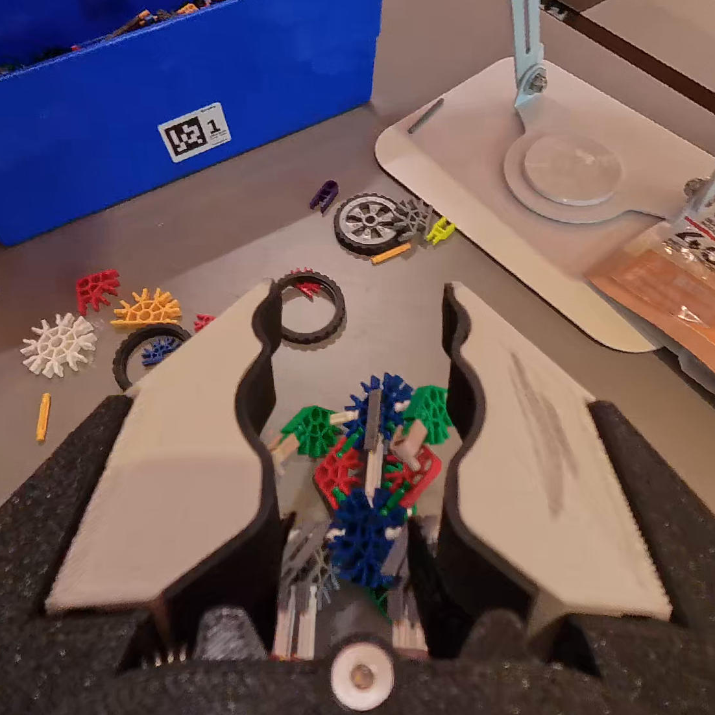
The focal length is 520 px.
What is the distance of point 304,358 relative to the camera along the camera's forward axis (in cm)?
28.5

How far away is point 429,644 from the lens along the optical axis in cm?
19.9

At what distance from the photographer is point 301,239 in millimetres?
324

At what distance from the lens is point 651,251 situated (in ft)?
0.966

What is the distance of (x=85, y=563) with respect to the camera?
6.7 cm

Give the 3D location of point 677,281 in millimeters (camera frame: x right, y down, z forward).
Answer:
(176, -42, 281)

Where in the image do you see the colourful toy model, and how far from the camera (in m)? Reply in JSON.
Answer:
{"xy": [367, 454], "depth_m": 0.236}

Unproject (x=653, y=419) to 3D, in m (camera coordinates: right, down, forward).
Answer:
(0.150, 0.030, 0.261)

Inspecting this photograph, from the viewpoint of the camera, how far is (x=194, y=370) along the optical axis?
10.0 cm

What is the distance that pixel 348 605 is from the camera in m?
0.229

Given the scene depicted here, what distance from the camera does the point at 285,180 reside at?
34.8 centimetres
